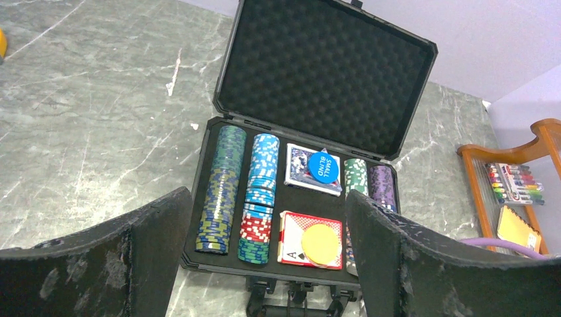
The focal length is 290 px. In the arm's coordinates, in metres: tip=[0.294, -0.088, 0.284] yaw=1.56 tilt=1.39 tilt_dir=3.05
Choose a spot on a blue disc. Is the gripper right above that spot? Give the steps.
Blue disc: pixel (322, 165)
Where the gripper would land: (202, 256)
Gap right in the image ≈ 0.153 m
Gap up in the image ≈ 0.136 m
Image right, in the arm's axes = (cos(yaw), sin(yaw)) = (cos(1.56), sin(1.56)) = (0.011, 1.000)
Image up, in the arm's axes = (-sin(yaw), cos(yaw)) = (-1.000, 0.011)
Move = gap right · image right + gap up · image up = 0.153 · (0.011, 1.000) + 0.136 · (-1.000, 0.011) = (-0.134, 0.154) m
Goal = tip + move = (0.294, -0.088) + (-0.134, 0.154) = (0.160, 0.066) m
Distance to move = √((-0.134)² + 0.154²) = 0.204 m
Lined up (within 0.02 m)? 0.204 ≥ 0.02, so no
